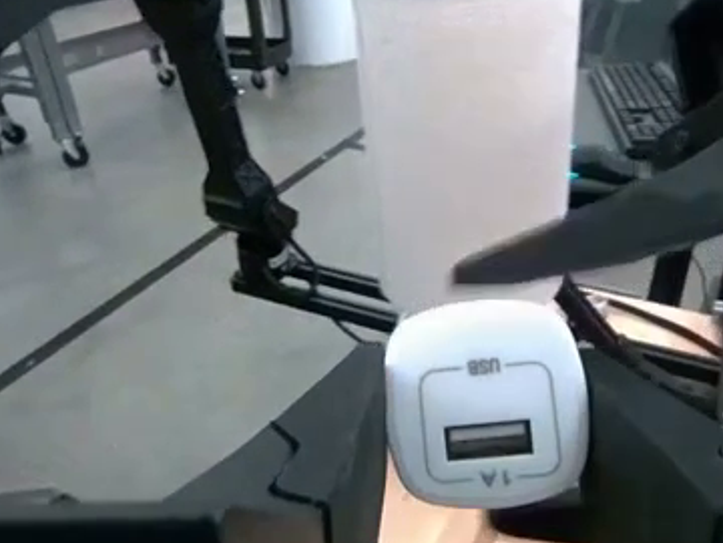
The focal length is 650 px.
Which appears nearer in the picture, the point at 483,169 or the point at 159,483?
the point at 483,169

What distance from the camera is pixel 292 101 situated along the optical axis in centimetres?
426.4

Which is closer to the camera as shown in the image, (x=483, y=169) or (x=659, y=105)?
(x=483, y=169)

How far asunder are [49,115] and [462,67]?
3.581 meters

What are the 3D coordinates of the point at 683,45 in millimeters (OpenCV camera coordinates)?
(87, -61, 169)

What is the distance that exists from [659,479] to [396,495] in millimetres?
540

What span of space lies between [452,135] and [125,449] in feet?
5.552

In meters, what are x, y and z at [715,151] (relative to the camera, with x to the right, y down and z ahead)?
(0.072, -0.024, 0.127)

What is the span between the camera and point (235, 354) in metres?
2.177

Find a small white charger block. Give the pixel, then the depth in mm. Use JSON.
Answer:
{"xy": [483, 425], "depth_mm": 93}

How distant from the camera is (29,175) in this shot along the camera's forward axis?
3.490 metres

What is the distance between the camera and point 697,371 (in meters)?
0.656

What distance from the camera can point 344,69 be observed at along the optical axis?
4.820 m

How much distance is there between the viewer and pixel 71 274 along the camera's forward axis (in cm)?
263.3

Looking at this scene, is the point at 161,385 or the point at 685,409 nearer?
the point at 685,409

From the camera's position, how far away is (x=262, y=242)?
82.0 cm

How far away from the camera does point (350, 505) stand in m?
0.071

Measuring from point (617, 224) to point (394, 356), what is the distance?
0.198ft
